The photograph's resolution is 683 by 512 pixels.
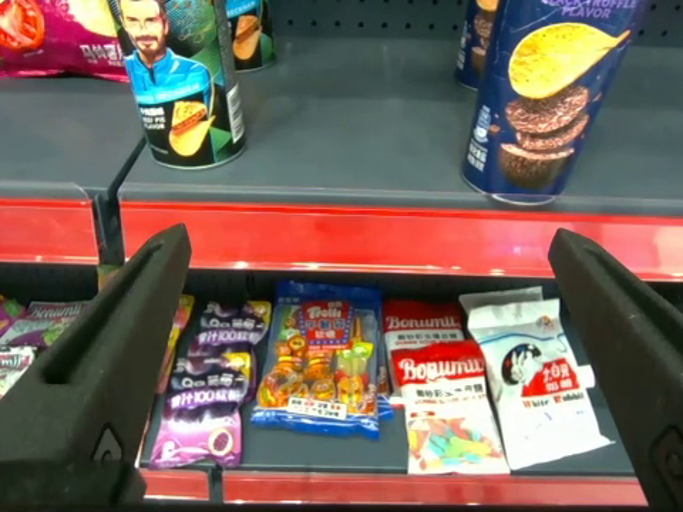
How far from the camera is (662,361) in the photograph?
0.268ft

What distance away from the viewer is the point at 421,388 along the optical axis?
23.91 inches

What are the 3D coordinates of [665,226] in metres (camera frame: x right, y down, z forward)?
(0.192, -0.017, 0.279)

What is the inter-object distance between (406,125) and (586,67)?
0.143 metres

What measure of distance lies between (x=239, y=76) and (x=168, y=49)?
167 mm

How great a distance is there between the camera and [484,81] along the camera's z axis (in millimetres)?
265

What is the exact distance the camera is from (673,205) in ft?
0.926

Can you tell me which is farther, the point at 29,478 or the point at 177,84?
the point at 177,84

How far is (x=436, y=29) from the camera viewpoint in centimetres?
48.8

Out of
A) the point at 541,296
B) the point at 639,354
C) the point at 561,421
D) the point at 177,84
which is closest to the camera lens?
the point at 639,354

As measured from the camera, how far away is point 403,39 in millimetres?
490

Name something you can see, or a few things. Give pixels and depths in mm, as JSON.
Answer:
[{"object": "snack bags", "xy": [339, 377], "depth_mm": 616}]

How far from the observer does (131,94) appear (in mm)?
382

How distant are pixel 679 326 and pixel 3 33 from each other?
0.476m

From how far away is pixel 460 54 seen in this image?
40.2 centimetres

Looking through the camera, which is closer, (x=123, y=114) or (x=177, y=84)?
(x=177, y=84)

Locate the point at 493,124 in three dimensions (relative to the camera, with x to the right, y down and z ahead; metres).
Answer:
(0.085, -0.074, 0.263)

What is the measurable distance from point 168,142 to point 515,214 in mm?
215
